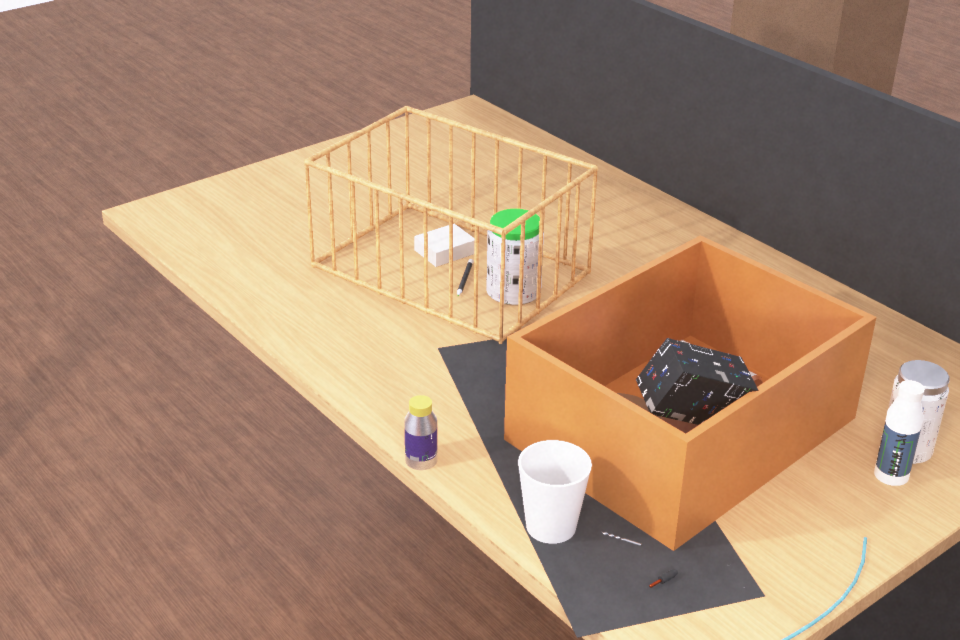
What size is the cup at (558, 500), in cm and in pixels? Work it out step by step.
Real size ≈ 12.4 cm
Edge pixels: (551, 440), (564, 540)
Size in pixels = √((564 − 551)² + (540 − 440)²) = 101 px
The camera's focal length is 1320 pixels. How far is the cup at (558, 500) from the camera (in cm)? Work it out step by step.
Depth = focal length × real size / size in pixels = 1320 × 12.4 / 101 = 162.1 cm
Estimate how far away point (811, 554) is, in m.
1.63
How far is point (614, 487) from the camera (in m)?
1.67
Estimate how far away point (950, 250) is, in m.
1.98
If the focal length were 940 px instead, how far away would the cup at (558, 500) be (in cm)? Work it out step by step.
Depth = focal length × real size / size in pixels = 940 × 12.4 / 101 = 115.4 cm
